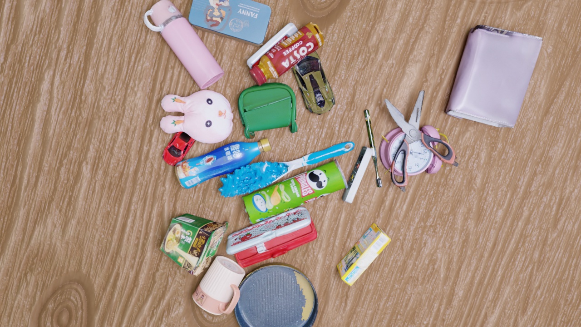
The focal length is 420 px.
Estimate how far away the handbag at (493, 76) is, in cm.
92.1
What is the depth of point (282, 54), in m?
0.872
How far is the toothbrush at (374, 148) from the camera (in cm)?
97.1
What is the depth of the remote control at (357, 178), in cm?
95.7
